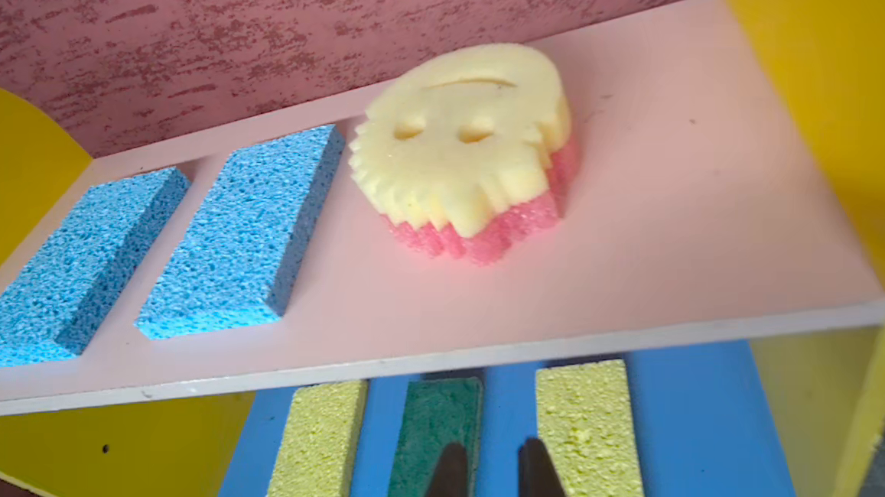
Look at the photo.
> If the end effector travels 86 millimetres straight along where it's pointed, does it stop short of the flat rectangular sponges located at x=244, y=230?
Yes
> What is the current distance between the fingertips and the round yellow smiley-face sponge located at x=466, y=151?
5.1 inches
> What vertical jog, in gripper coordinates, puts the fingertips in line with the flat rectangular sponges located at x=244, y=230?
Down by 2.2 inches
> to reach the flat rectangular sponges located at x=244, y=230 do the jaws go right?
No
